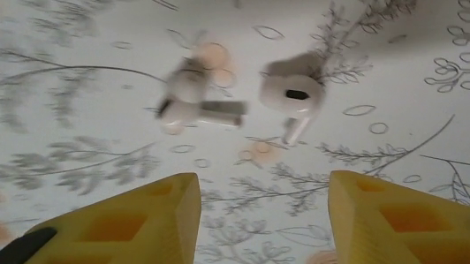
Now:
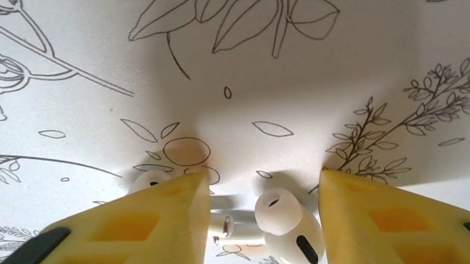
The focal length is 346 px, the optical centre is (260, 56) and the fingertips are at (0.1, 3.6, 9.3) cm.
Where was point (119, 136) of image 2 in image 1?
[166, 45]
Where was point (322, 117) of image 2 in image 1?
[301, 20]
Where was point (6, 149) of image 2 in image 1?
[91, 60]
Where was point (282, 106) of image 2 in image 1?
[273, 13]
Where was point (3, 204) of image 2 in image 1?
[85, 113]
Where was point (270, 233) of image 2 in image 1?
[276, 120]
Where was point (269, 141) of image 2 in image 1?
[268, 43]
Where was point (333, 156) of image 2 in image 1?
[314, 55]
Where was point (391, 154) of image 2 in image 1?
[356, 52]
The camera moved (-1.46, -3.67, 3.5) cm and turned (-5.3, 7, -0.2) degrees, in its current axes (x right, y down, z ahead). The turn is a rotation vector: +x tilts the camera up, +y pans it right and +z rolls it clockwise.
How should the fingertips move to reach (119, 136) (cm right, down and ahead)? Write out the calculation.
Match in image 1: (166, 45)
Lens distortion: small
With the camera's turn undone = (166, 45) rotated by (5.3, -7, 0.2) degrees = (118, 11)
Disparity in y = 11 − 136 = -125 px
Pixels from centre = 11 − 56 = -45 px
Depth = (focal length × move down − pixels from centre × move ahead) / disparity = (346 × (-3.67) − (-45) × 3.5) / (-125) = (-1269.82 − (-157.5)) / (-125) = -1112.32 / (-125) = 8.9 cm
Right of the camera = (x − centre x) × depth / focal length = (119 − 260) × 8.9 / 346 = -3.6 cm
Down from the camera = (y − centre y) × depth / focal length = (136 − 56) × 8.9 / 346 = 2.1 cm
Offset = (right, down, depth) − fingertips = (-3.6, 2.1, 8.9) − (0.1, 3.6, 9.3) = (-3.7, -1.5, -0.4) cm
Would the fingertips close on that exact spot? maybe
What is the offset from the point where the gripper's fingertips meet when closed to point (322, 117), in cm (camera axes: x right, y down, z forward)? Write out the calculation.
Match in image 1: (301, 20)
Lens distortion: small
With the camera's turn undone = (301, 20) rotated by (5.3, -7, 0.2) degrees = (259, -12)
Disparity in y = -12 − 117 = -129 px
Pixels from centre = -12 − 56 = -68 px
Depth = (focal length × move down − pixels from centre × move ahead) / disparity = (346 × (-3.67) − (-68) × 3.5) / (-129) = (-1269.82 − (-238)) / (-129) = -1031.82 / (-129) = 8.0 cm
Right of the camera = (x − centre x) × depth / focal length = (322 − 260) × 8.0 / 346 = 1.4 cm
Down from the camera = (y − centre y) × depth / focal length = (117 − 56) × 8.0 / 346 = 1.4 cm
Offset = (right, down, depth) − fingertips = (1.4, 1.4, 8.0) − (0.1, 3.6, 9.3) = (1.3, -2.2, -1.3) cm
Would the fingertips close on that exact spot? no
